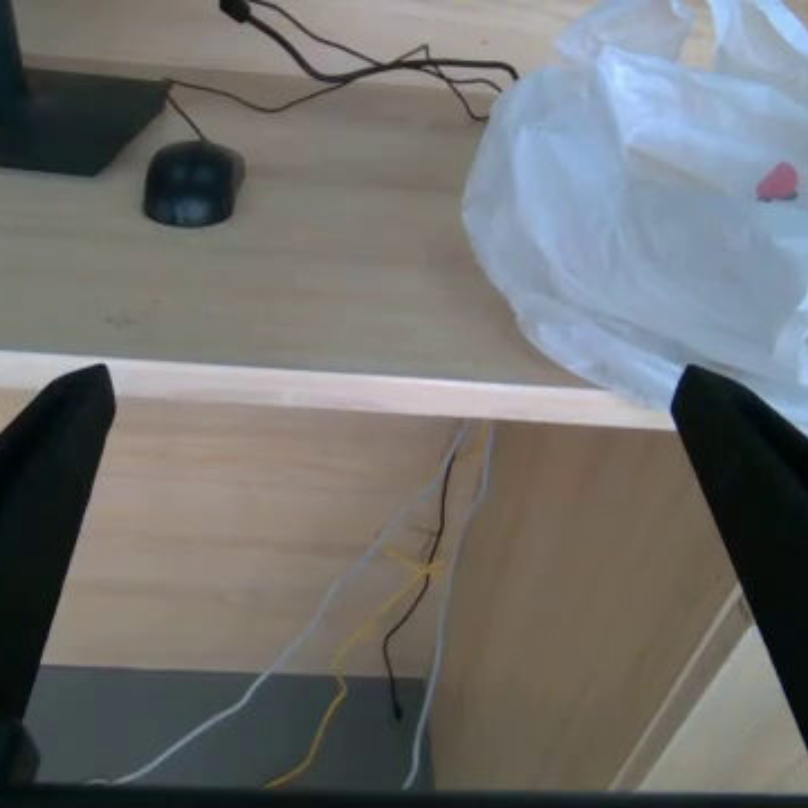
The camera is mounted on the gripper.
> Is the mouse at 191,182 more than 30 mm in width? (Y/N)
Y
